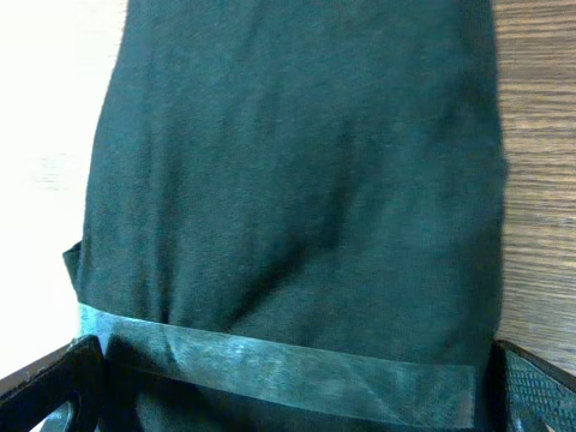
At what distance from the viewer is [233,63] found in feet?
0.422

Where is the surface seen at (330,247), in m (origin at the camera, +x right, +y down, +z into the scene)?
(0.012, 0.009, 0.106)

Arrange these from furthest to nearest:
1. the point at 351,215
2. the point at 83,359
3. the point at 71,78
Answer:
the point at 71,78
the point at 351,215
the point at 83,359

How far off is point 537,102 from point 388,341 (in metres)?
0.094

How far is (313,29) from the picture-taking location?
0.417ft

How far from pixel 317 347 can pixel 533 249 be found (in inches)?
2.90

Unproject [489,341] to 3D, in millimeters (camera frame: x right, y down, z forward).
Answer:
(49, 31, 93)

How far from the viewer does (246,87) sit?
0.408ft

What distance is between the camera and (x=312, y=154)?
11.2cm

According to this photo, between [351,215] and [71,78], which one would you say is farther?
[71,78]

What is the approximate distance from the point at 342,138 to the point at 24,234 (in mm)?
164

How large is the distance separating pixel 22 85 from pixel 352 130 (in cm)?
19.8

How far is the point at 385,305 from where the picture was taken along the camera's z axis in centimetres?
9.9

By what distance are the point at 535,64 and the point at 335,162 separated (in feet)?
0.265

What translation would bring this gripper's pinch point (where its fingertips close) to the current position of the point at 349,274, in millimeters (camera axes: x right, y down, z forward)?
(13, -19, 8)

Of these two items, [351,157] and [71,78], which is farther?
[71,78]

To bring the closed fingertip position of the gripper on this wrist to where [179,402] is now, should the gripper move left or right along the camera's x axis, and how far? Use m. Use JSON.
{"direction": "left", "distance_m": 0.030}

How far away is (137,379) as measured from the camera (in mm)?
101

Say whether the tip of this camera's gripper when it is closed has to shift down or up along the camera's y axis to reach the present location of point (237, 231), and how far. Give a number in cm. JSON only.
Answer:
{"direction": "up", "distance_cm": 3.0}

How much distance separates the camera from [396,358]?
0.311 feet

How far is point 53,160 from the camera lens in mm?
194

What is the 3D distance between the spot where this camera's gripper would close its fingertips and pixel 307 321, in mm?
10

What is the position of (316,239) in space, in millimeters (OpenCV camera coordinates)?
(8, 6, 106)

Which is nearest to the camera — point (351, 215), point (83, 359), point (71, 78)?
point (83, 359)

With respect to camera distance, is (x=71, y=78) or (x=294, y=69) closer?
(x=294, y=69)

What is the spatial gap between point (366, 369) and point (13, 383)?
7.3 cm

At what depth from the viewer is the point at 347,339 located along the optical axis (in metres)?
0.098
